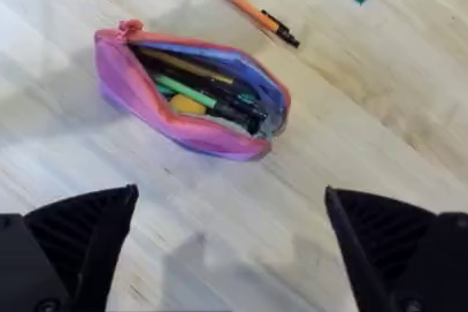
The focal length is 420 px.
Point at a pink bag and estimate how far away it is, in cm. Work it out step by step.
Location: (217, 138)
Edges: (97, 65), (286, 119)
Size in pixels = √((286 - 97)² + (119 - 65)²) = 197 px
Physical size ≈ 21.7 cm
Depth = focal length · physical size / size in pixels = 420 · 21.7 / 197 = 46.3 cm
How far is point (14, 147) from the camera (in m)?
0.487
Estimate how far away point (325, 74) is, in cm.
52.4
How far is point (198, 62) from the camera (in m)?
0.478
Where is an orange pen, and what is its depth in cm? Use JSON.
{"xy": [266, 20], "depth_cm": 52.4}
